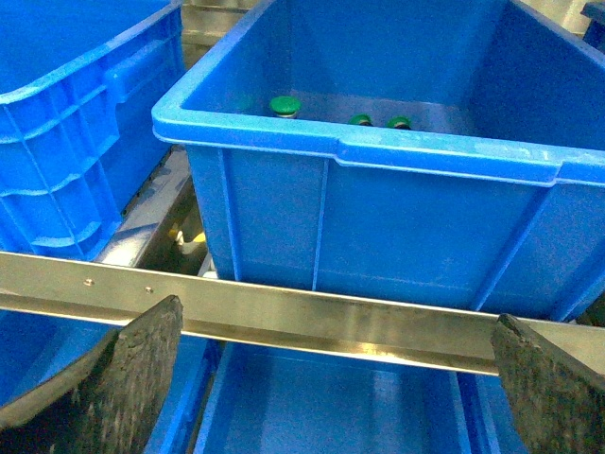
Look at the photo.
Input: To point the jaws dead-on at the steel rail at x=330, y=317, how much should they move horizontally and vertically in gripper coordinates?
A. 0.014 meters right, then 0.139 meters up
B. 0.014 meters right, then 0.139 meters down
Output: B.
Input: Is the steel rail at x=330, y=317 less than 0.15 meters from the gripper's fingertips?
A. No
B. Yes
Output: A.
